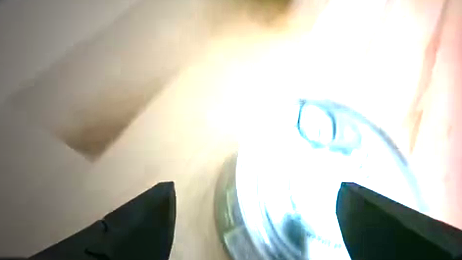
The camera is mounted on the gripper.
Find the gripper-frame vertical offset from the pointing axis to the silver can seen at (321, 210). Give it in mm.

Down 12mm.

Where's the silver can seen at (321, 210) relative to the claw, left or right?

Right.

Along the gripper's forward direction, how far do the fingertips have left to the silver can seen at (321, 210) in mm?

Approximately 7mm.

